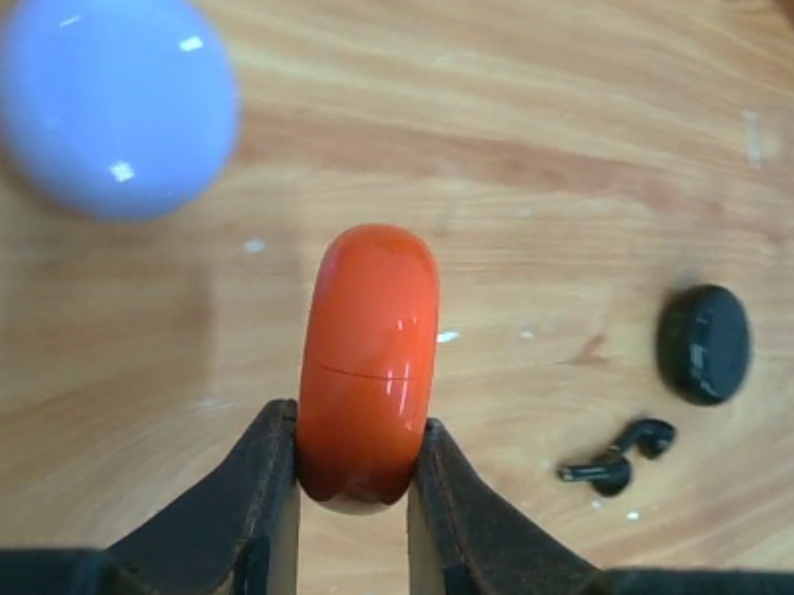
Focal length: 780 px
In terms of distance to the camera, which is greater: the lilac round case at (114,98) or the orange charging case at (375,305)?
lilac round case

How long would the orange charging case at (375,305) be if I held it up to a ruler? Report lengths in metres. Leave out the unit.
0.043

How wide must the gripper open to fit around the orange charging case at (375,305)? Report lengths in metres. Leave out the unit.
0.019

